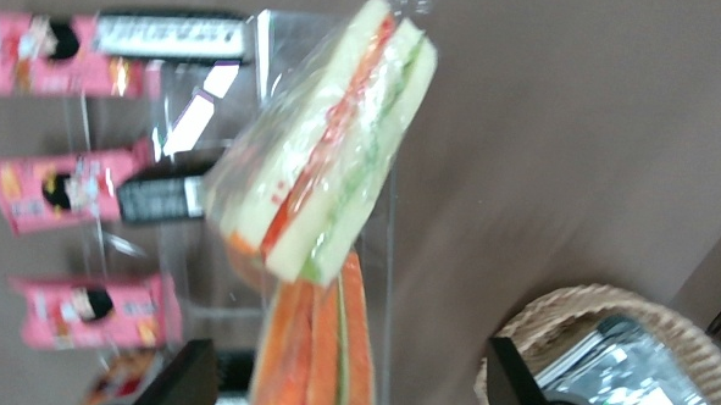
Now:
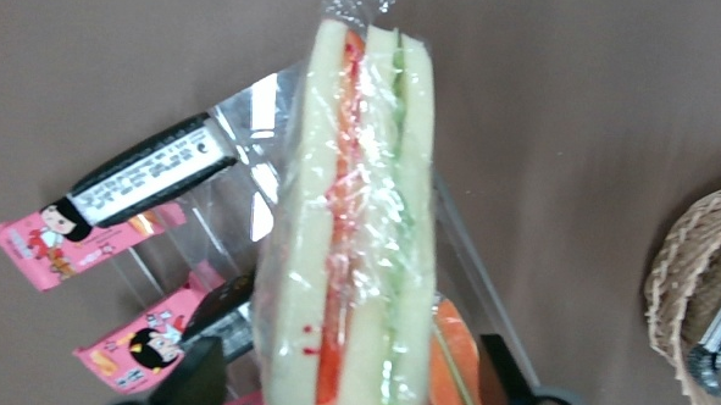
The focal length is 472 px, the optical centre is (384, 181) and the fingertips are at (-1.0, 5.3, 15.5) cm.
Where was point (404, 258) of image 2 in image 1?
[361, 178]
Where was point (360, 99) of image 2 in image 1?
[378, 61]
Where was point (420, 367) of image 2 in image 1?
[340, 253]
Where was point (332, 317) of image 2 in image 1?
[298, 188]
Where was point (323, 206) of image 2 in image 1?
[323, 116]
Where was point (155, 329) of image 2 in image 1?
[78, 173]
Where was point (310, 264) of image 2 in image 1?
[299, 145]
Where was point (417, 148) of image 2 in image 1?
[401, 115]
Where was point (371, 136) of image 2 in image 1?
[375, 89]
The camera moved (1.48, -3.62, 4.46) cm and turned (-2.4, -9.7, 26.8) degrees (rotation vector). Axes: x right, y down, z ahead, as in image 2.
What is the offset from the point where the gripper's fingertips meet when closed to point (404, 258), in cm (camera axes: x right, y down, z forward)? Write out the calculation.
Match in image 1: (361, 178)
Lens distortion: small
With the camera's turn undone = (361, 178) rotated by (2.4, 9.7, -26.8) degrees = (435, 151)
Parallax in y = 151 − 258 = -107 px
Pixels from centre = 151 − 181 = -30 px
Depth = (focal length × move down − pixels from centre × move ahead) ÷ parallax = (472 × (-3.62) − (-30) × 4.46) ÷ (-107) = (-1708.64 − (-133.8)) ÷ (-107) = -1574.84 ÷ (-107) = 14.7 cm
Right of the camera = (x − centre x) × depth ÷ focal length = (404 − 384) × 14.7 ÷ 472 = 0.6 cm
Down from the camera = (y − centre y) × depth ÷ focal length = (258 − 181) × 14.7 ÷ 472 = 2.4 cm
Offset = (right, down, depth) − fingertips = (0.6, 2.4, 14.7) − (-1.0, 5.3, 15.5) = (1.6, -2.9, -0.8) cm
Would the fingertips close on that exact spot? no
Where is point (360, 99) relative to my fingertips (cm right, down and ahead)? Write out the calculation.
Match in image 1: (378, 61)
Lens distortion: small
With the camera's turn undone = (378, 61) rotated by (2.4, 9.7, -26.8) degrees = (397, 37)
Parallax in y = 37 − 99 = -62 px
Pixels from centre = 37 − 181 = -144 px
Depth = (focal length × move down − pixels from centre × move ahead) ÷ parallax = (472 × (-3.62) − (-144) × 4.46) ÷ (-62) = (-1708.64 − (-642.24)) ÷ (-62) = -1066.4 ÷ (-62) = 17.2 cm
Right of the camera = (x − centre x) × depth ÷ focal length = (360 − 384) × 17.2 ÷ 472 = -0.9 cm
Down from the camera = (y − centre y) × depth ÷ focal length = (99 − 181) × 17.2 ÷ 472 = -3.0 cm
Offset = (right, down, depth) − fingertips = (-0.9, -3.0, 17.2) − (-1.0, 5.3, 15.5) = (0.1, -8.3, 1.7) cm
Would the fingertips close on that exact spot? no
